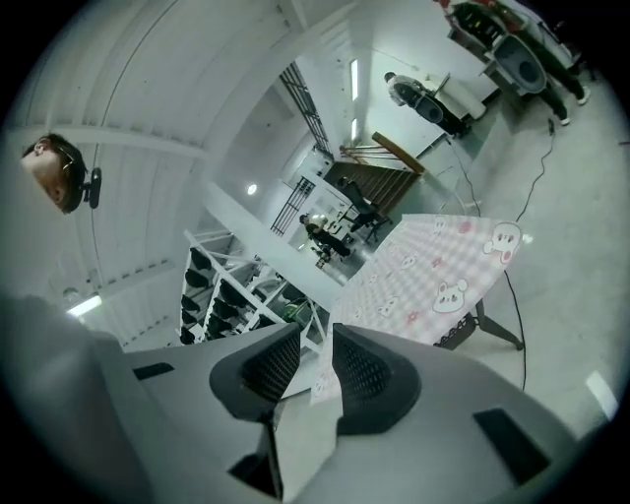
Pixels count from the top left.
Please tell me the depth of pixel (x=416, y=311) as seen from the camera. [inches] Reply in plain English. The distance between the lens and pixel (x=416, y=311) is 12.0 in.
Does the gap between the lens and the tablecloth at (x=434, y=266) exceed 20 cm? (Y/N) Y
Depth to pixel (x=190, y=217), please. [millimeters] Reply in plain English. From the viewpoint of this photo, pixel (x=190, y=217) is 1745 mm away.
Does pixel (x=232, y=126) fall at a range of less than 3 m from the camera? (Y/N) Y
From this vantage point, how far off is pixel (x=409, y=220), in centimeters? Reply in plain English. The range from the camera to pixel (x=409, y=220) is 66.7 cm.
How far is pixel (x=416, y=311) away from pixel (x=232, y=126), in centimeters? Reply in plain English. The estimated distance from pixel (x=232, y=126) to pixel (x=416, y=311) is 222.1 cm.
